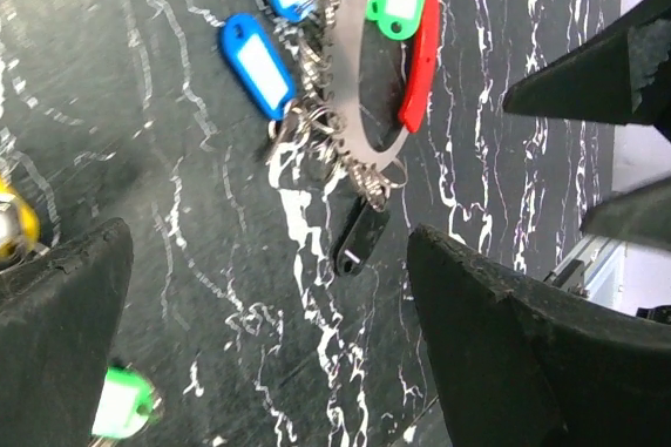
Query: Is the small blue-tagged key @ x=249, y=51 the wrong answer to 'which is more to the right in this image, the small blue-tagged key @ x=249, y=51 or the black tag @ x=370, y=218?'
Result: yes
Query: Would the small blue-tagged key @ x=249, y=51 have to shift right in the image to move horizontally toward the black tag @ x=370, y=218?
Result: yes
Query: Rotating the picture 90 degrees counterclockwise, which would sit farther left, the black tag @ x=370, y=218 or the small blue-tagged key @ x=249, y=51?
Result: the small blue-tagged key
